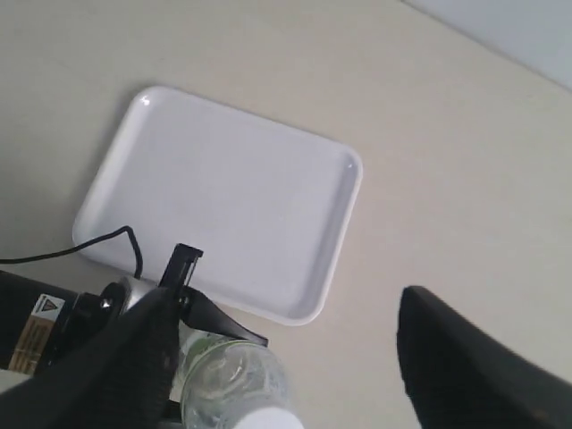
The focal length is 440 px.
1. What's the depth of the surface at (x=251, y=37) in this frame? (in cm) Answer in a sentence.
Seen from the camera, the surface at (x=251, y=37) lies at a depth of 52.3 centimeters.
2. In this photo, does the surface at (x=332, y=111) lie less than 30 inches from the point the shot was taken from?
yes
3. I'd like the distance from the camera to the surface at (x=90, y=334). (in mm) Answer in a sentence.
The range from the camera to the surface at (x=90, y=334) is 252 millimeters.
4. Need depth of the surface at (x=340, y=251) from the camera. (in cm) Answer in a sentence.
The surface at (x=340, y=251) sits 45.2 centimeters from the camera.
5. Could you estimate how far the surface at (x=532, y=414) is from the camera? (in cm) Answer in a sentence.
Looking through the camera, the surface at (x=532, y=414) is about 6.3 centimeters away.
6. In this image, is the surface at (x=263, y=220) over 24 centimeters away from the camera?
yes
